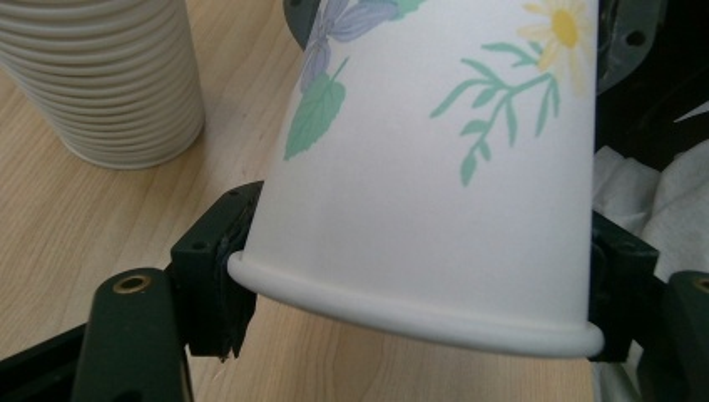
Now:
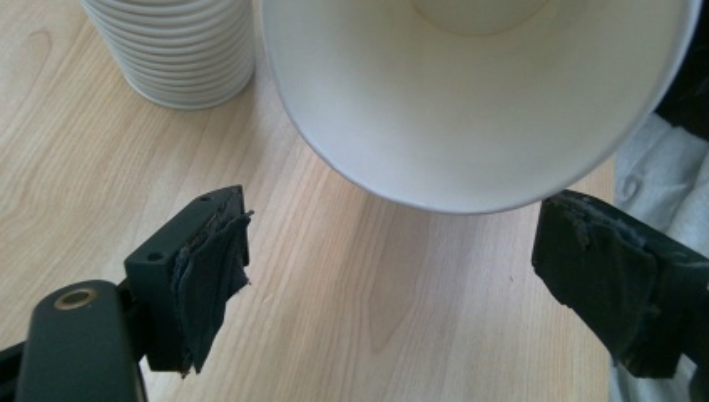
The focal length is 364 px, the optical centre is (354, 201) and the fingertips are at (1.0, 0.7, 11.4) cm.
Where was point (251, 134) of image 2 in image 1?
[200, 192]
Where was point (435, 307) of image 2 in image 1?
[405, 369]
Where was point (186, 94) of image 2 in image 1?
[128, 153]
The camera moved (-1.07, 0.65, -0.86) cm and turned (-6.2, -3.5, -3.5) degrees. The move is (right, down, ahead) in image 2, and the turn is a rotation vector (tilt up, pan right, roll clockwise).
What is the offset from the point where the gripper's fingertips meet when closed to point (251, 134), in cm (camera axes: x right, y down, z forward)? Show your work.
In image 1: (200, 192)
Lens distortion: small
Corrected for the turn = (200, 192) rotated by (6.2, 3.5, 3.5) degrees = (226, 144)
Shift in x = 226 - 251 = -25 px
Pixels from centre = 226 - 354 = -128 px
Depth = (focal length · move right - pixels from centre · move ahead) / shift = (364 · (-1.07) - (-128) · (-0.86)) / (-25) = (-389.48 - 110.08) / (-25) = -499.56 / (-25) = 20.0 cm
Right of the camera = (x - centre x) · depth / focal length = (251 - 354) · 20.0 / 364 = -5.7 cm
Down from the camera = (y - centre y) · depth / focal length = (134 - 201) · 20.0 / 364 = -3.7 cm
From the fingertips = (right, down, depth) - fingertips = (-5.7, -3.7, 20.0) - (1.0, 0.7, 11.4) = (-6.7, -4.4, 8.6) cm
Is that point where the fingertips would close? no
